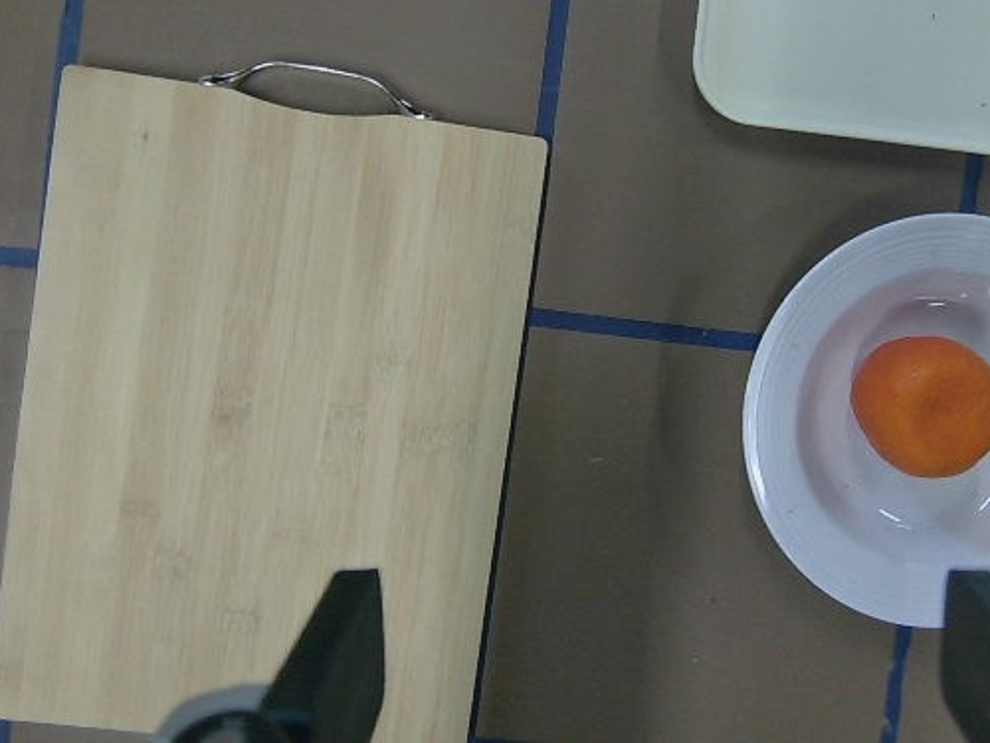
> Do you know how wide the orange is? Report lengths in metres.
I'd say 0.075 meters.
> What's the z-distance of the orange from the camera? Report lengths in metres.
Somewhere near 0.455 meters.
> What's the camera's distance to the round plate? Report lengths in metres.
Close to 0.501 meters.
